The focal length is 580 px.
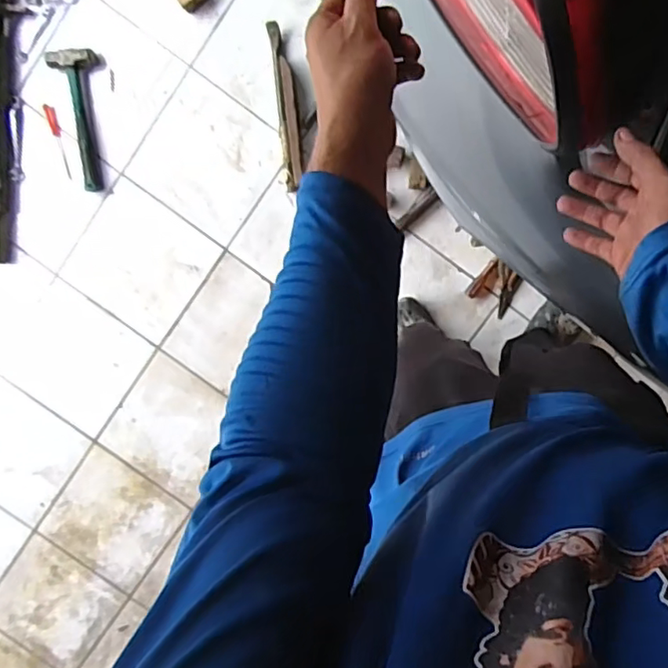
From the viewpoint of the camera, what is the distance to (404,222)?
143.2 cm

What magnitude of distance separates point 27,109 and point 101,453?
0.914m

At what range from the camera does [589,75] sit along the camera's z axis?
0.451 m

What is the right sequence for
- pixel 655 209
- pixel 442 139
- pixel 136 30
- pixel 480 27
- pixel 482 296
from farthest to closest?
1. pixel 136 30
2. pixel 482 296
3. pixel 442 139
4. pixel 480 27
5. pixel 655 209

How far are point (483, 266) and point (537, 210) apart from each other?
73.6cm

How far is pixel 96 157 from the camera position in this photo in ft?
5.254

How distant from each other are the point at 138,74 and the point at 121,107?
0.095 m

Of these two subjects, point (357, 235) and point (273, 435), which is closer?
point (273, 435)

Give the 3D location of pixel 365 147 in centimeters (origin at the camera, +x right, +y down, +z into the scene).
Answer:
(2.5, -13.1, 40.8)

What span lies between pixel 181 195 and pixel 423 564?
1.432 metres

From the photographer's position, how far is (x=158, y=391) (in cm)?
165.7

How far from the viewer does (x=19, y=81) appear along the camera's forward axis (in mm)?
1626

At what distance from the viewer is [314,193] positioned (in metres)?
0.398

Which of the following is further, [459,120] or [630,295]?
[459,120]

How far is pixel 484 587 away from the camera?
29.1cm

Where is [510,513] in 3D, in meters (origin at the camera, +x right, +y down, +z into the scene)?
(0.109, 0.109, 0.341)

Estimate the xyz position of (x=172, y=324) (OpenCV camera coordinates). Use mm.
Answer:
(-405, -26, 1630)

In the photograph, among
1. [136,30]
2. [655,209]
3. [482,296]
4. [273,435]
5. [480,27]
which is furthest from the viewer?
[136,30]

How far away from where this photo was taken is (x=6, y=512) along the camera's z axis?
1.866 meters

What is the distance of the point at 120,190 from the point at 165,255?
0.195m

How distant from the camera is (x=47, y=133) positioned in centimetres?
163.2

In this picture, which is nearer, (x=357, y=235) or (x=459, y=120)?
(x=357, y=235)

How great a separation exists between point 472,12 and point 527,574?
1.519 feet
